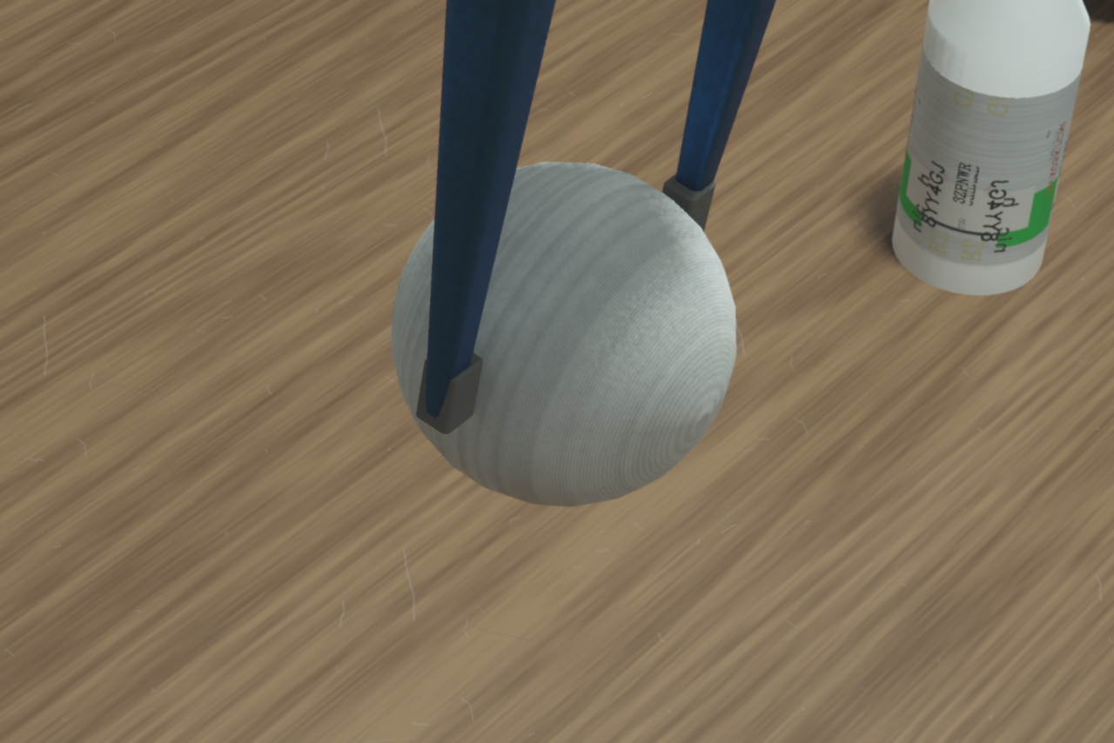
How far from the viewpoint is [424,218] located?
1036mm

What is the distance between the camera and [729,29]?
0.50 meters

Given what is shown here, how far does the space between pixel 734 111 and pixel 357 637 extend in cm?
39.3

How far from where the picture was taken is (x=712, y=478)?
3.054ft

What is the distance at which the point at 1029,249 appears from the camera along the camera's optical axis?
1007mm

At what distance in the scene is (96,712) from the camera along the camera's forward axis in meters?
0.84

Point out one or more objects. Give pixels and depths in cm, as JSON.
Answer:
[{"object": "ball", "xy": [582, 339], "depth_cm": 47.9}]

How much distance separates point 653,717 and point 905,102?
362 millimetres

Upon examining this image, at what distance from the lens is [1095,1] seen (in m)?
1.17

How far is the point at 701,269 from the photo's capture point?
0.49 metres

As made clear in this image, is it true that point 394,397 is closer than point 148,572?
No

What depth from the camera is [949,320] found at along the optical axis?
1001mm

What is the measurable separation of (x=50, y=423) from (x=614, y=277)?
1.629ft

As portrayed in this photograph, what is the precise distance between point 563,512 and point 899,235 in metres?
0.20

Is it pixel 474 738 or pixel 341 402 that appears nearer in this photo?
pixel 474 738

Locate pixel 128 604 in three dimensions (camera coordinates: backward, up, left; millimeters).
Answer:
(-875, -77, 142)

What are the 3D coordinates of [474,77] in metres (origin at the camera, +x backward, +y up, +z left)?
(-0.423, 0.047, 0.013)
